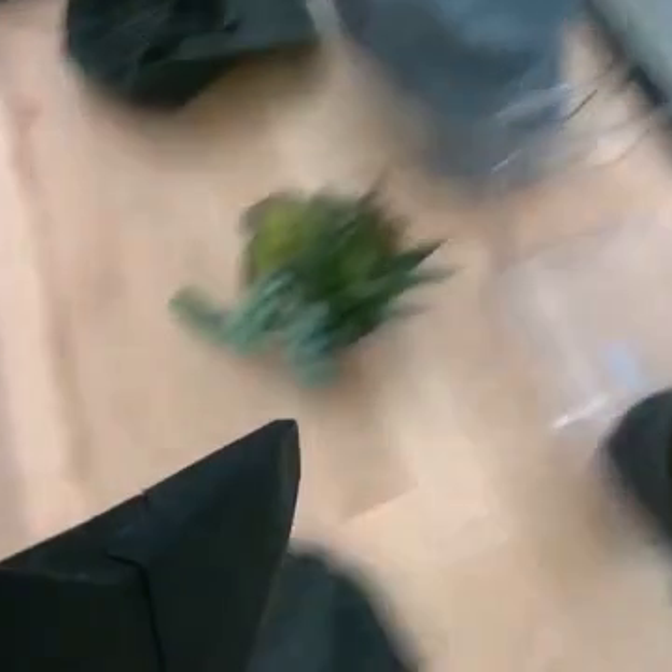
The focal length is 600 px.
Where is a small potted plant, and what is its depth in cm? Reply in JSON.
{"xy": [333, 267], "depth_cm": 33.9}
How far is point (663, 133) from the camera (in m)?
0.498
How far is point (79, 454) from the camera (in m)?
0.391
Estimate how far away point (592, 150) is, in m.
0.494
